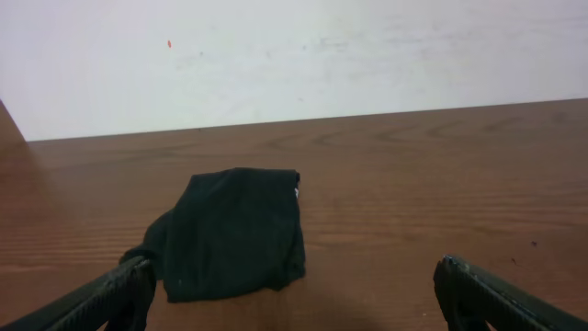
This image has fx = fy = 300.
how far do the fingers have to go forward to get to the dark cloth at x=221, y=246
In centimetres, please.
16.9 cm.

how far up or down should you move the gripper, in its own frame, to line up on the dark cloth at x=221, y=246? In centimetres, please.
13.9 cm down.

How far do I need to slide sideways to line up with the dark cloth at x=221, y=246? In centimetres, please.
7.7 cm left.

